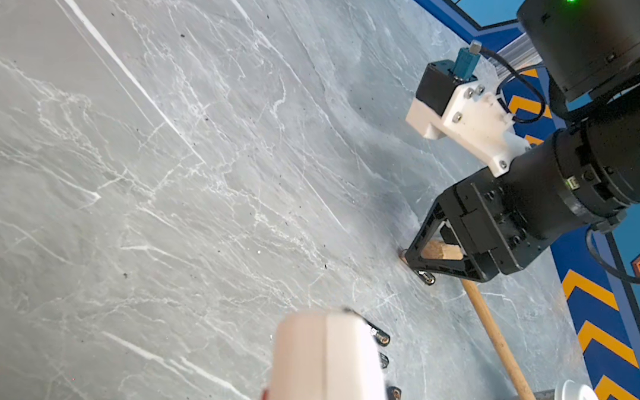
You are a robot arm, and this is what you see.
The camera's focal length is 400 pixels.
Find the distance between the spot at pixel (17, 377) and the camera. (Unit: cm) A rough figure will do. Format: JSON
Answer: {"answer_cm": 16}
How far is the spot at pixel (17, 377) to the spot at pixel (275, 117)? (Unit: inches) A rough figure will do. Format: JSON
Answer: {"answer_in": 9}
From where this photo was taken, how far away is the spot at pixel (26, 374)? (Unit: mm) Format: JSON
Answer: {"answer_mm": 163}
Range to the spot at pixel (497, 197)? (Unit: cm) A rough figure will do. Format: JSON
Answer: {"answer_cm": 27}
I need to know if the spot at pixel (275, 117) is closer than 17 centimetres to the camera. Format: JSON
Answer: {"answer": false}
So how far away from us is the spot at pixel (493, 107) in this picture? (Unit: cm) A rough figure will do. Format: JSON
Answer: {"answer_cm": 29}
